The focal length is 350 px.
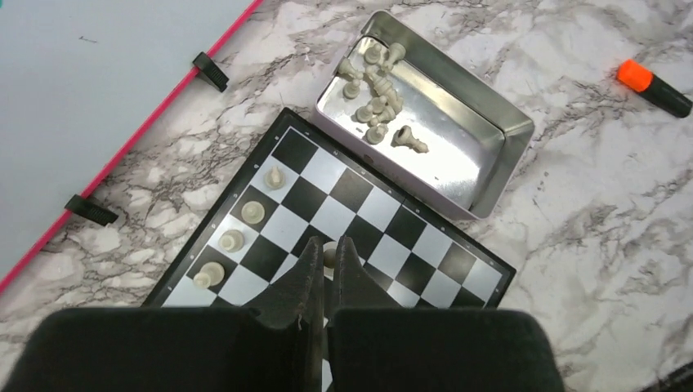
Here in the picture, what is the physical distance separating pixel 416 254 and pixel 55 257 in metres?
0.316

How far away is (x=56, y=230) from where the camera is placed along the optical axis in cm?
27.6

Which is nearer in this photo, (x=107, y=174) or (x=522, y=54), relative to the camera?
(x=107, y=174)

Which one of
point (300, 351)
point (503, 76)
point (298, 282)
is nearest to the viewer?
point (300, 351)

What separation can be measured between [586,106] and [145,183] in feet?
1.573

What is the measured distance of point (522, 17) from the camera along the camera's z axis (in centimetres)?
40.0

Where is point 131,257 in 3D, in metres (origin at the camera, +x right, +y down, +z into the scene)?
(-0.190, 0.050, 0.307)

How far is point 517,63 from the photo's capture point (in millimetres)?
395

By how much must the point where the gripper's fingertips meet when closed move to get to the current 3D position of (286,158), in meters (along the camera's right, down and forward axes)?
(-0.050, -0.056, 0.173)

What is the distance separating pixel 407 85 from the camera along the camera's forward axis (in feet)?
1.195

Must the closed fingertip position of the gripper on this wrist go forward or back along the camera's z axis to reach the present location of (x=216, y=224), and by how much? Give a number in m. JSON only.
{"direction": "forward", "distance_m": 0.157}

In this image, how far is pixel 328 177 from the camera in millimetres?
329

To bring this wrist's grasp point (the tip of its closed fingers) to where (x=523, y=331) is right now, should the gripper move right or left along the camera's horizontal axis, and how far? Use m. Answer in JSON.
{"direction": "right", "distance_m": 0.024}

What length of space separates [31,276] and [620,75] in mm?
636

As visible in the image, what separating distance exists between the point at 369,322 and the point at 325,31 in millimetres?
368

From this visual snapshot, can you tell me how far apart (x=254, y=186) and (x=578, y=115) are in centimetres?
37.3

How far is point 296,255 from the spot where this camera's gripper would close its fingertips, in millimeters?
177

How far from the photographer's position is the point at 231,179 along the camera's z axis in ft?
1.073

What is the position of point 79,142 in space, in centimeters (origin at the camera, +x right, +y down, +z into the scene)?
(-20.1, -4.3, 26.0)

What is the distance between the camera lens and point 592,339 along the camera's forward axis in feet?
1.297

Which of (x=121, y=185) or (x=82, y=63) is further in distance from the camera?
(x=121, y=185)

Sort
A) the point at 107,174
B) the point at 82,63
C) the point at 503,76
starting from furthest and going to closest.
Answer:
the point at 503,76, the point at 107,174, the point at 82,63

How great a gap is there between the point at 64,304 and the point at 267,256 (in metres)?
0.172

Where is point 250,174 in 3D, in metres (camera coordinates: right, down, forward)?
(-0.088, -0.023, 0.314)

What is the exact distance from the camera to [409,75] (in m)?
0.365

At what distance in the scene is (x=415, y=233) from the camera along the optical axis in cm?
34.3

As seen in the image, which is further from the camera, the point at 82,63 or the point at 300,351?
the point at 82,63
